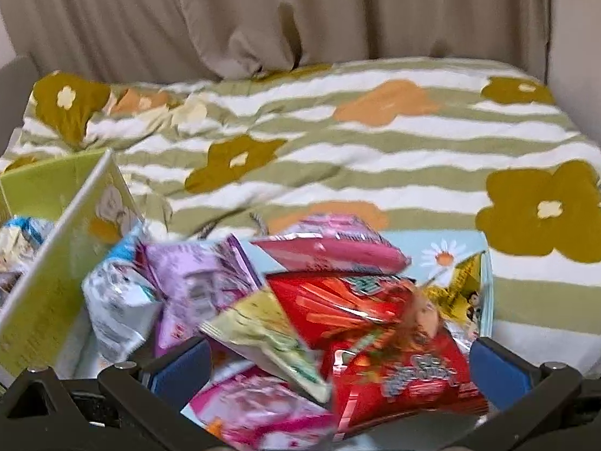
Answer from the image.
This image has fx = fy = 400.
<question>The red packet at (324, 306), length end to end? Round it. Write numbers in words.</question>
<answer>Seven centimetres.</answer>
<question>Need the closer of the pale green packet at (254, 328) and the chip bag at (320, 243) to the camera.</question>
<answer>The pale green packet.</answer>
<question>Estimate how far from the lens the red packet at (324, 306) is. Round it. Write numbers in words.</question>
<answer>Twenty-three centimetres.</answer>
